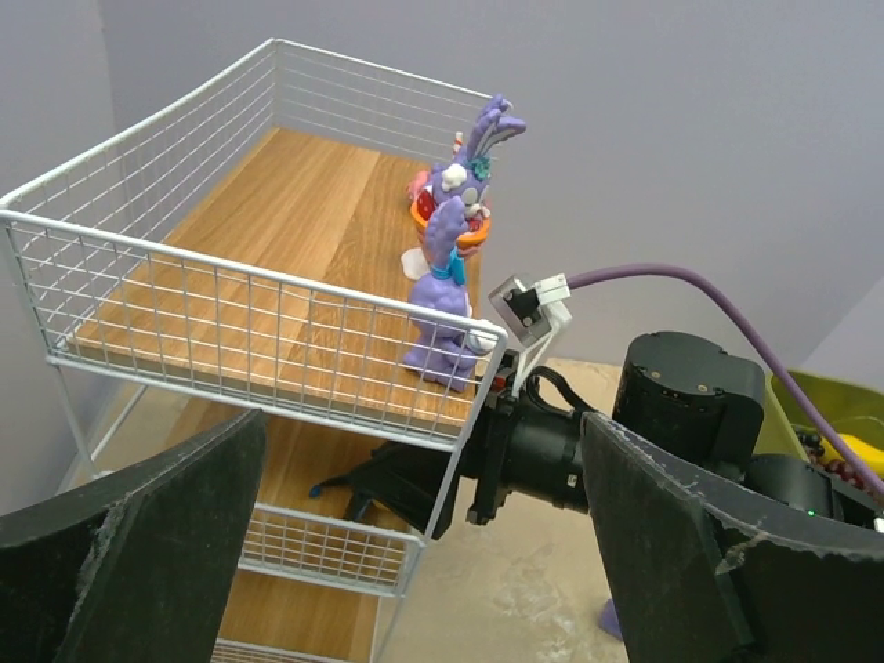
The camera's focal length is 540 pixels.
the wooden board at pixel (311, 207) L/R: left
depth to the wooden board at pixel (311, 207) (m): 0.374
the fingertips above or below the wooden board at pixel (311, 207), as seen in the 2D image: below
